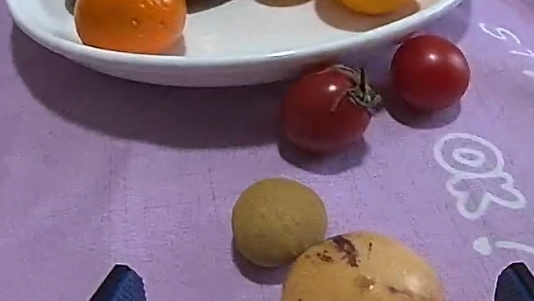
For a two-finger grasp, how wide is the red tomato at x=431, y=72? I need it in centimetres.

It's about 3.2 centimeters across.

Give the depth of the red tomato at x=431, y=72 relative to the camera. I need it in centimetres.

The camera is 18.9 centimeters from the red tomato at x=431, y=72.

the depth at the white plate? I need it in centimetres.

Its depth is about 22.0 centimeters.

